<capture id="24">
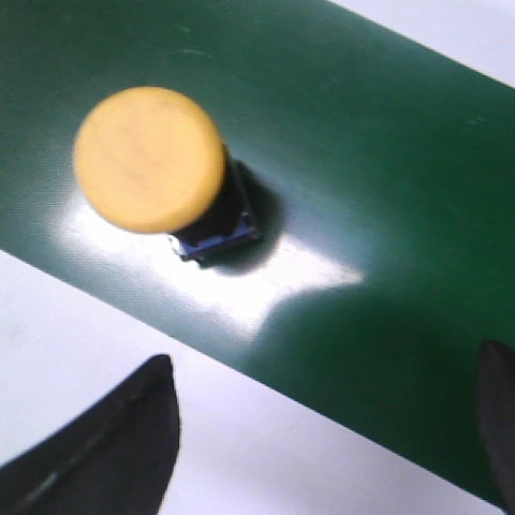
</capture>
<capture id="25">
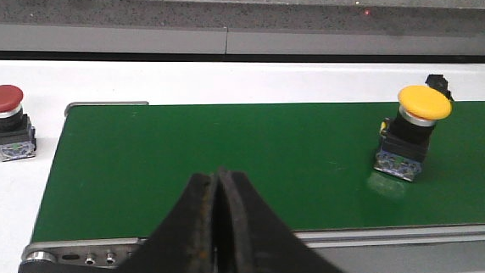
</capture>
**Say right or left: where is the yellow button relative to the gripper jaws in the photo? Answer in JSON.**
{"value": "right"}

